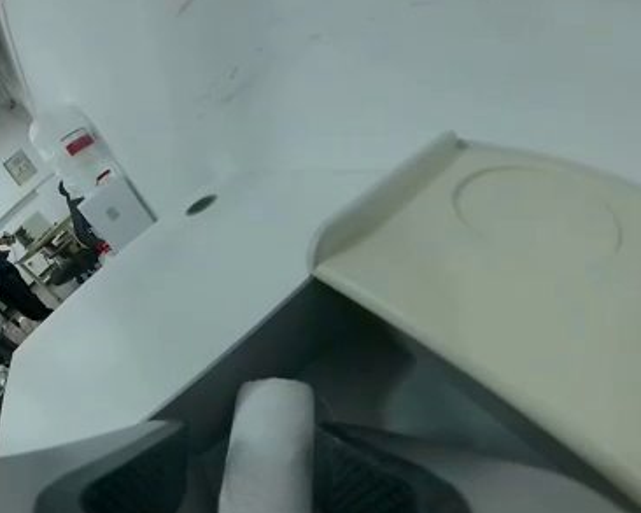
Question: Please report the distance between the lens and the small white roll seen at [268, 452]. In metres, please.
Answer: 0.082

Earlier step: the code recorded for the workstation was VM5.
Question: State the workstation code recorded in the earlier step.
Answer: The recorded workstation code was VM5.

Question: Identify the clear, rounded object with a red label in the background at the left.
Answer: It is a large water bottle on a dispenser.

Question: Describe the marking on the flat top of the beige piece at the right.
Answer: A faint circular outline

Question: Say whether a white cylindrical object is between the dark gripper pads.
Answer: Yes, a white cylindrical object is between the dark gripper pads.

